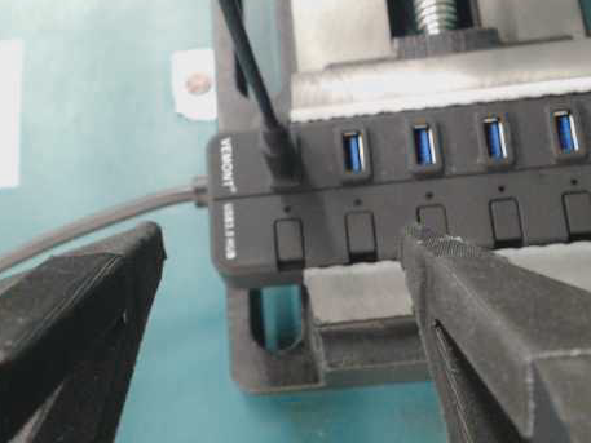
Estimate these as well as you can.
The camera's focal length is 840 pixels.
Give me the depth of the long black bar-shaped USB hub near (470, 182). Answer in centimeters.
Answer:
24.2
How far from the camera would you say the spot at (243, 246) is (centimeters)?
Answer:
24.2
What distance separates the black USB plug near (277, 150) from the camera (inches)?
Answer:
9.0
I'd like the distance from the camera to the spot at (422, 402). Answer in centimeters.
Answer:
27.9
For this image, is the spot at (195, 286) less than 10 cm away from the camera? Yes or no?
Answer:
no
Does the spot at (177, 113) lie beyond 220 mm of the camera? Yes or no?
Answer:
yes
